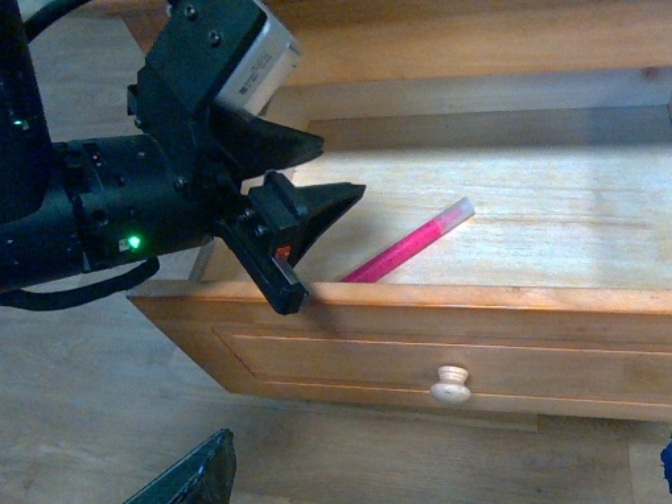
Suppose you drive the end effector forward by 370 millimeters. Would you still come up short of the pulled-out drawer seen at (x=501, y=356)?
no
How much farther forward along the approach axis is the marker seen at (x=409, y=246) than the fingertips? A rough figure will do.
30 centimeters
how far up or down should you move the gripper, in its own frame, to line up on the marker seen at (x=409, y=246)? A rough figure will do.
down 8 centimeters
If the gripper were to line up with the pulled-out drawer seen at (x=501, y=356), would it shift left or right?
right
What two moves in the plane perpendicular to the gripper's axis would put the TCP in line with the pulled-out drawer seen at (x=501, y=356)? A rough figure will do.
right 5 centimeters; down 10 centimeters
